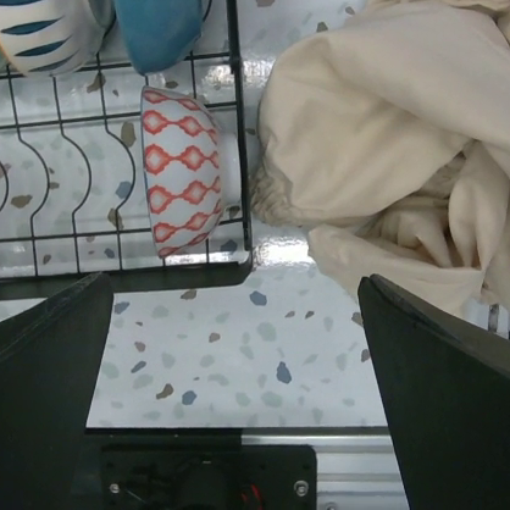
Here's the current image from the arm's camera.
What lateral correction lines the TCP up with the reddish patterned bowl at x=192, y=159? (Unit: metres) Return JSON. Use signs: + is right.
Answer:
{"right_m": -0.026}
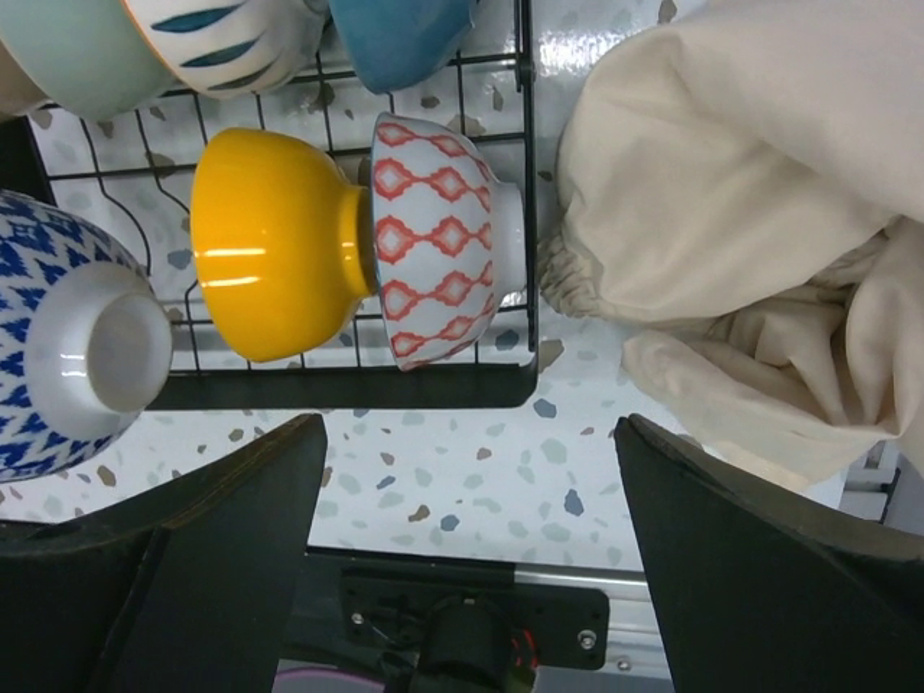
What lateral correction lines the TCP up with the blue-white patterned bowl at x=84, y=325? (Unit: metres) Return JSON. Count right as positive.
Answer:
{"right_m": -0.136}
